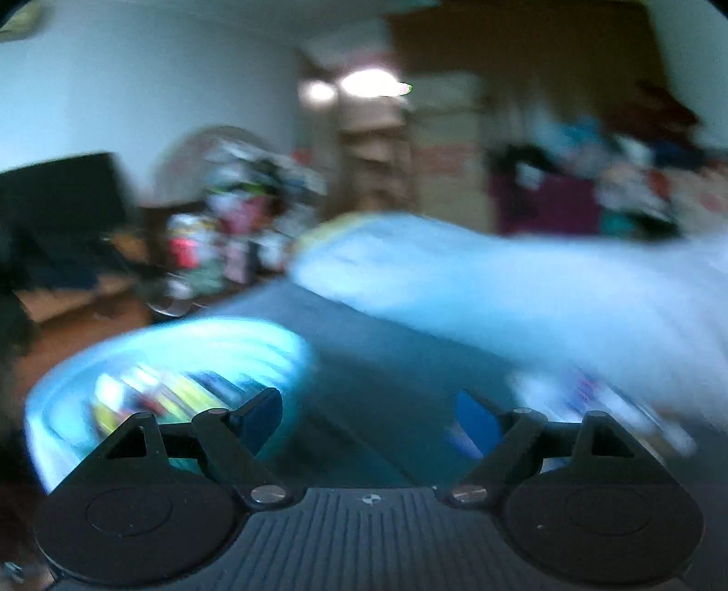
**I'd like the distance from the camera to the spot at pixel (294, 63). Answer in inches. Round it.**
Roughly 100 inches.

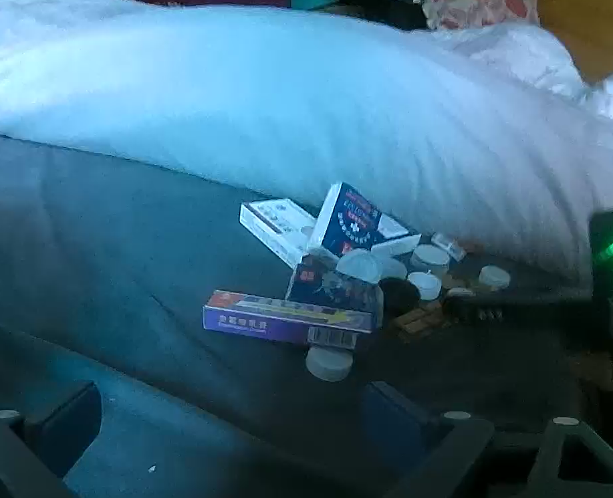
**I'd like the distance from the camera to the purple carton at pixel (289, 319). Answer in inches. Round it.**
Roughly 13 inches.

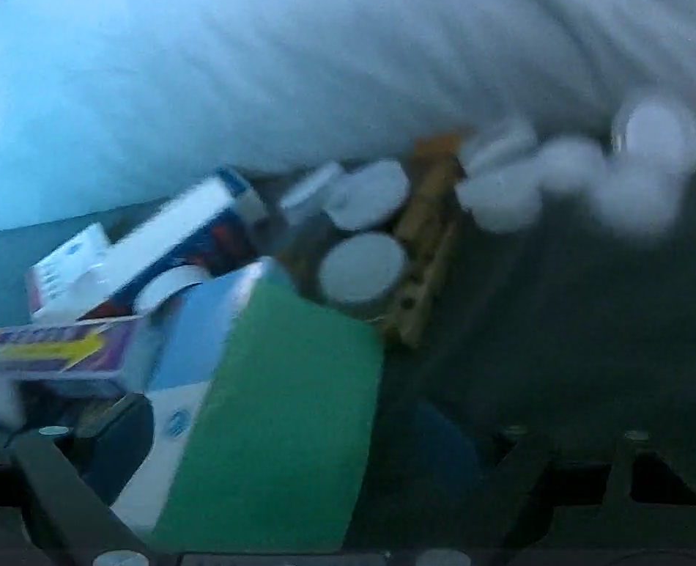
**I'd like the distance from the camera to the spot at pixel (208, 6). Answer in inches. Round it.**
Roughly 11 inches.

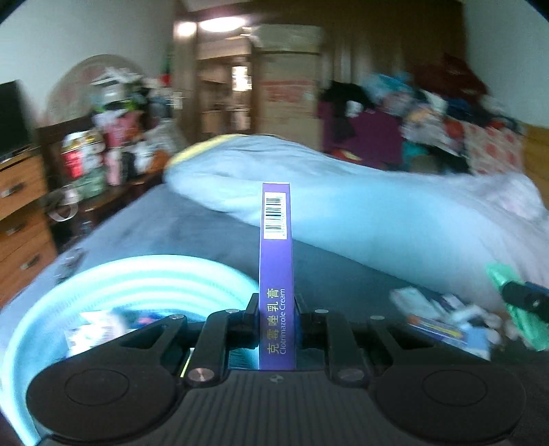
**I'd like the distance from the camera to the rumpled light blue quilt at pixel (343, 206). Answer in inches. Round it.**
Roughly 23 inches.

